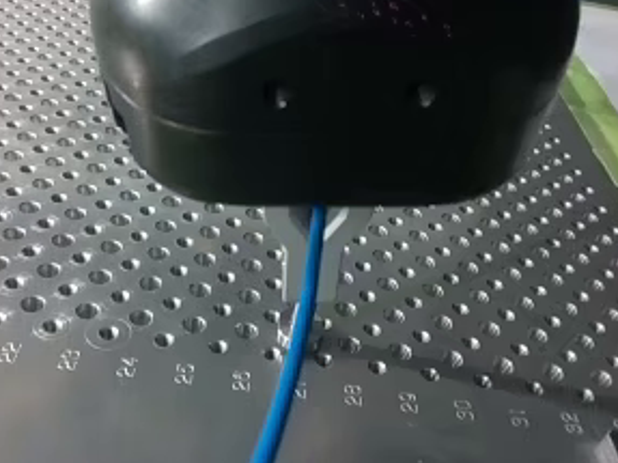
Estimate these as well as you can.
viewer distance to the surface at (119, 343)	22.9 centimetres.
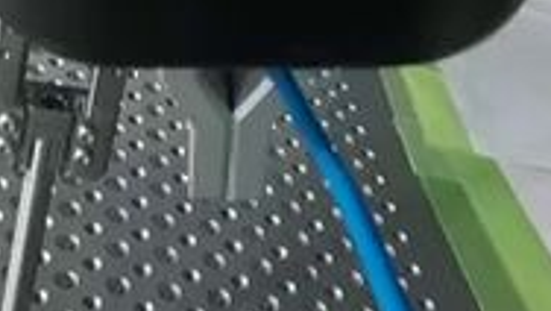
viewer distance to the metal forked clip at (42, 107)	20.5 centimetres.
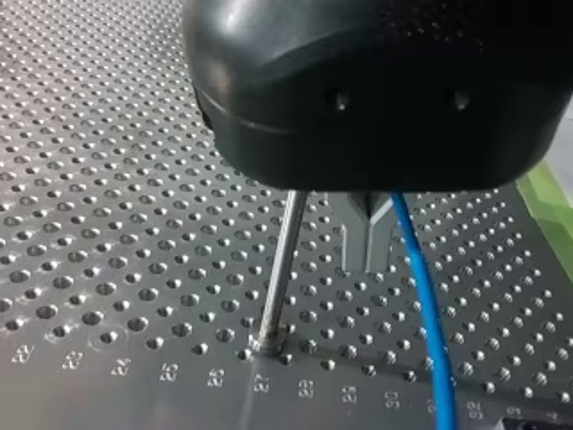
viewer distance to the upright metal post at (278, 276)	23.3 centimetres.
